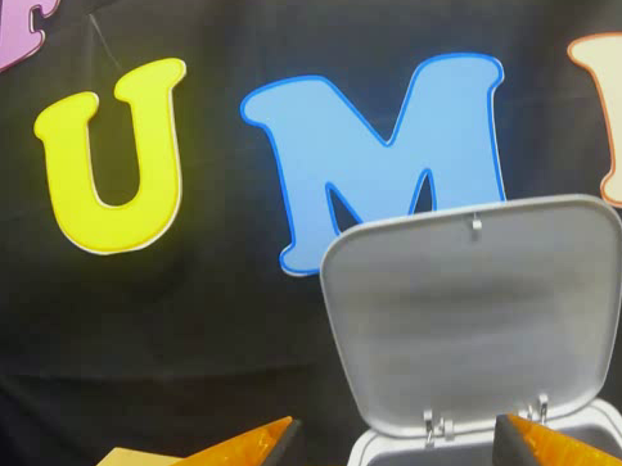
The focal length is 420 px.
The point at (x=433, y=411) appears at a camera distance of 27cm.
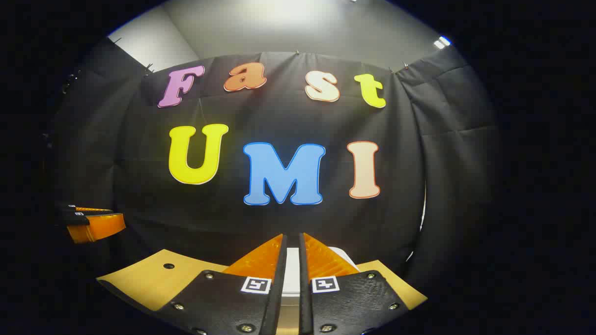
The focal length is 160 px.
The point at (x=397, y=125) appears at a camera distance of 74cm.
